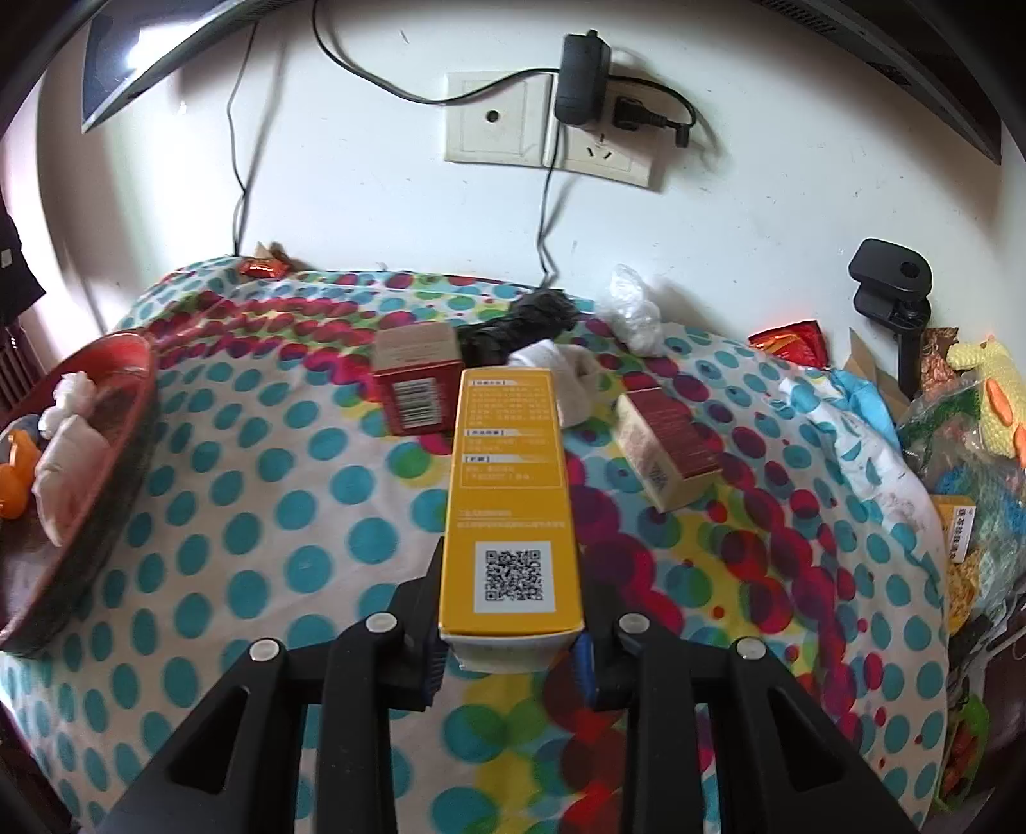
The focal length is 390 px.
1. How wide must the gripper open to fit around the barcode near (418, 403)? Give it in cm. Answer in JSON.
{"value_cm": 2.3}
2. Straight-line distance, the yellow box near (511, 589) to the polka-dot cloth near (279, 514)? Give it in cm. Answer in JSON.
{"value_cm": 14.7}
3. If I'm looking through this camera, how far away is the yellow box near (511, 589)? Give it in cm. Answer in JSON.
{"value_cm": 8.2}
